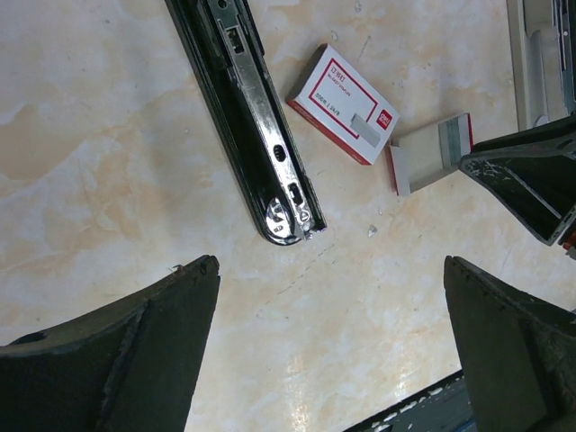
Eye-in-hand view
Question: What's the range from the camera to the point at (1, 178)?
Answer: 7.1 in

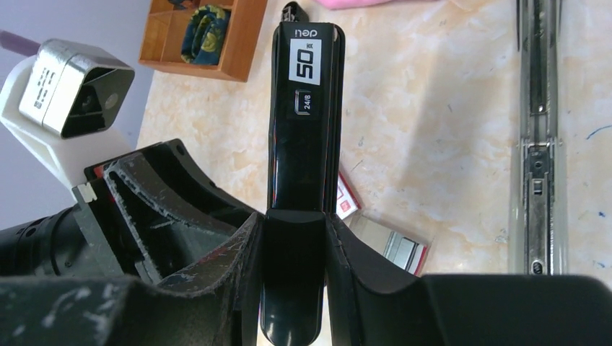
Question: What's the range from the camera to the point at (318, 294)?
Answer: 5.1 in

